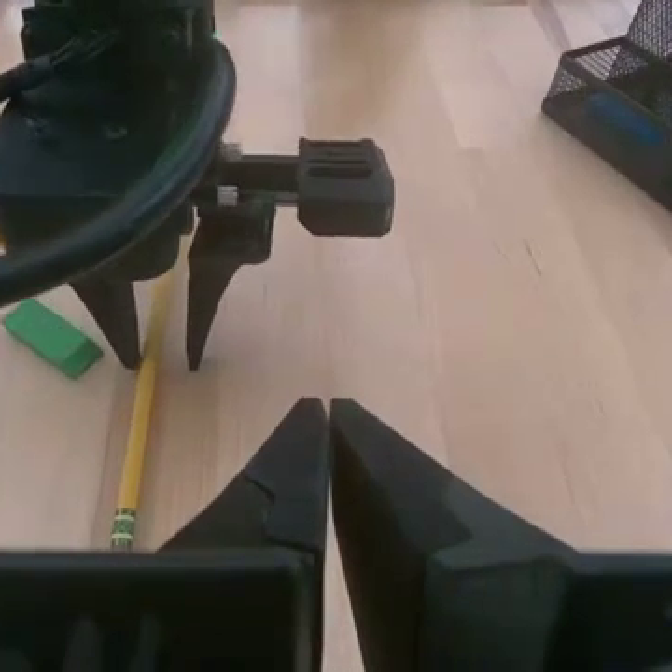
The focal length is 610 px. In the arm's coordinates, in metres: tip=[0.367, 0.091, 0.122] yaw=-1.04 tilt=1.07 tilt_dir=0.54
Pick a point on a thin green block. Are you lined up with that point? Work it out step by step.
Thin green block: at (36, 325)
Going straight down, the gripper lands at: (312, 631)
Gap right in the image ~ -0.124 m
Gap up in the image ~ 0.130 m
Image right, in the arm's axes = (cos(yaw), sin(yaw)) = (cos(-1.04), sin(-1.04)) = (0.506, -0.862)
Image up, in the arm's axes = (-sin(yaw), cos(yaw)) = (0.862, 0.506)
Move = gap right * image right + gap up * image up = -0.124 * (0.506, -0.862) + 0.130 * (0.862, 0.506) = (0.049, 0.173) m
Goal = tip + move = (0.367, 0.091) + (0.049, 0.173) = (0.416, 0.264) m
Distance to move = sqrt(0.049**2 + 0.173**2) = 0.180 m
Lined up (within 0.02 m)? 0.180 >= 0.02, so no
